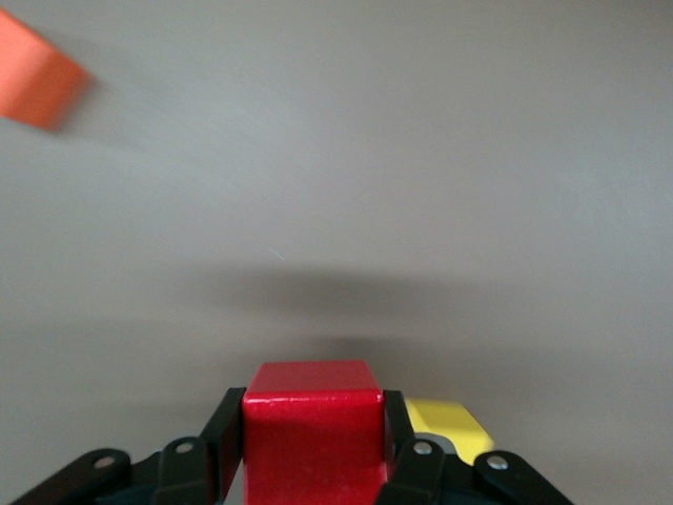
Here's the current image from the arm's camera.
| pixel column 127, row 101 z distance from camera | 280 mm |
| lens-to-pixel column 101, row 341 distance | 299 mm |
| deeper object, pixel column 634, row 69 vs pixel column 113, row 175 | pixel column 634, row 69 |
